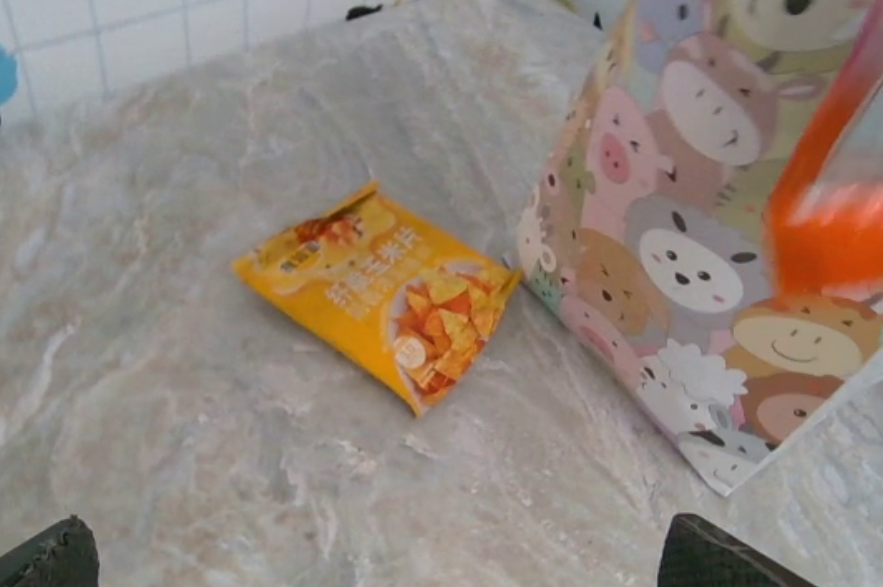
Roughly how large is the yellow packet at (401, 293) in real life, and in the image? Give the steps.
True size ≈ 14.3 cm
Edge pixels: (306, 220), (479, 352)
Apparent size = √((479 − 306)² + (352 − 220)²) = 218 px
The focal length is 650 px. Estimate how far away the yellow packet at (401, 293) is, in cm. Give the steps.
Distance = focal length × true size / apparent size = 650 × 14.3 / 218 = 42.6 cm
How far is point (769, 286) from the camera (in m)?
0.277
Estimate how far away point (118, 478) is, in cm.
33.5
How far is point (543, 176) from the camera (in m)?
0.393
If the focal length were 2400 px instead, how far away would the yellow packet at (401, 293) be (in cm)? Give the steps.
Distance = focal length × true size / apparent size = 2400 × 14.3 / 218 = 157.4 cm
